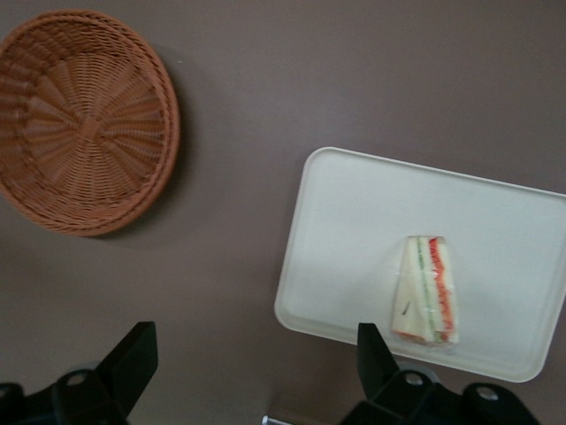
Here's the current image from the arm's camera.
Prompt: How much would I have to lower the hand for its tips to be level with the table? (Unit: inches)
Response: 13.0 inches.

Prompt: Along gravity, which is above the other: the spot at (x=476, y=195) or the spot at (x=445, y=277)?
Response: The spot at (x=445, y=277).

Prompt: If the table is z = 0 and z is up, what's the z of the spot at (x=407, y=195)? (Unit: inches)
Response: 0.0 inches.

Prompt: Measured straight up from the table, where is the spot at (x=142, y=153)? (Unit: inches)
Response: 0.6 inches.

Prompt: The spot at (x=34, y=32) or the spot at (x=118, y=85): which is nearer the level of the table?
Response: The spot at (x=118, y=85).

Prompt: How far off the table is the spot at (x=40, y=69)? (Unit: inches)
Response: 0.7 inches.

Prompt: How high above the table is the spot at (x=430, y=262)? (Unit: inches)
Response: 1.4 inches.

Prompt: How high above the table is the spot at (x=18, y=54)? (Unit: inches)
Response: 1.7 inches.

